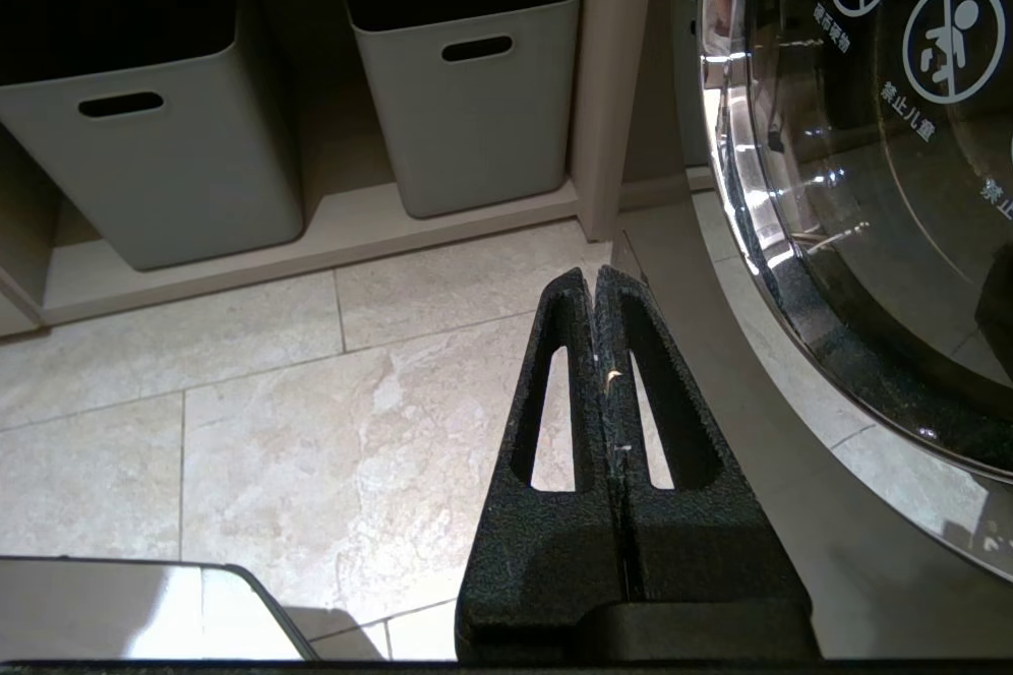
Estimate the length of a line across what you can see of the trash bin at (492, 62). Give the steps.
Real size ≈ 23.1 cm
Edge pixels: (371, 86), (575, 46)
Size in pixels = √((575 - 371)² + (86 - 46)²) = 208 px
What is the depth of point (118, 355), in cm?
81.8
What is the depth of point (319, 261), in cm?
88.3
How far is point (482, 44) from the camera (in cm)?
70.9
